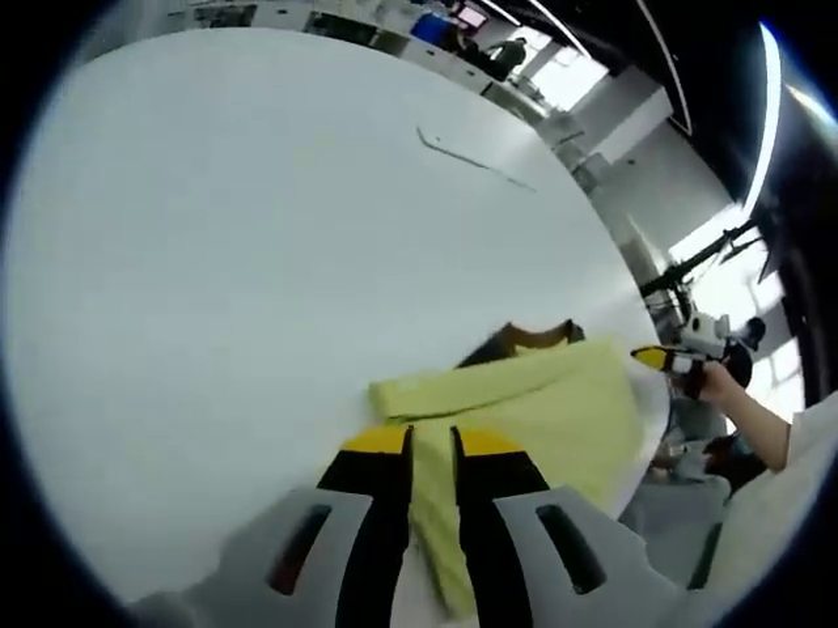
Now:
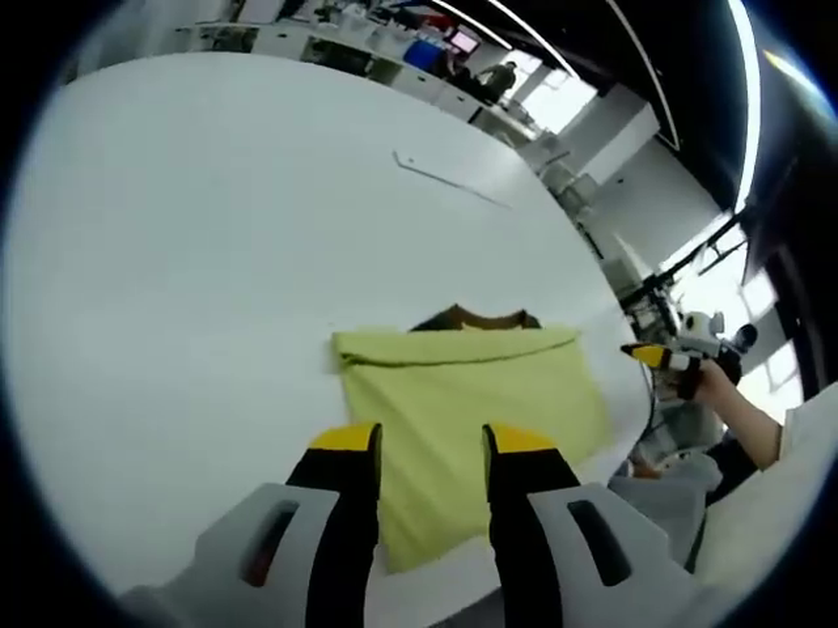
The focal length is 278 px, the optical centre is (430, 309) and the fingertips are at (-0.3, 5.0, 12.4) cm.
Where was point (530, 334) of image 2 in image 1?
[577, 349]
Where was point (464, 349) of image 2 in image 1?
[517, 378]
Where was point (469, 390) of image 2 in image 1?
[520, 424]
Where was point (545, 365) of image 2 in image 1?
[590, 384]
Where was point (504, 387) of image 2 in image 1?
[555, 416]
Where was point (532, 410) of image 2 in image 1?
[578, 437]
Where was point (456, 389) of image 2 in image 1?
[508, 424]
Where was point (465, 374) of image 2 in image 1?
[517, 405]
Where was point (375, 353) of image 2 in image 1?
[430, 404]
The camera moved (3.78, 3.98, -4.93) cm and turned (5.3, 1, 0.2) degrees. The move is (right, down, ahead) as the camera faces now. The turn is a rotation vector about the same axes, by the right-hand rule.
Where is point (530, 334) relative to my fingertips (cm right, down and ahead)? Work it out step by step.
Match in image 1: (577, 349)
Lens distortion: too large to triangulate
Estimated depth ~ 34.1 cm
Right of the camera ~ 13.0 cm
Down from the camera ~ 3.3 cm
From the fingertips = (right, down, depth) - fingertips = (13.0, 3.3, 34.1) - (-0.3, 5.0, 12.4) = (13.3, -1.7, 21.7) cm
Between the fingers? no
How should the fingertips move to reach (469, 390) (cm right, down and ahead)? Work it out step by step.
Match in image 1: (520, 424)
Lens distortion: too large to triangulate
Estimated depth ~ 24.6 cm
Right of the camera ~ 3.6 cm
Down from the camera ~ 7.5 cm
From the fingertips = (right, down, depth) - fingertips = (3.6, 7.5, 24.6) - (-0.3, 5.0, 12.4) = (3.9, 2.5, 12.2) cm
Between the fingers? no
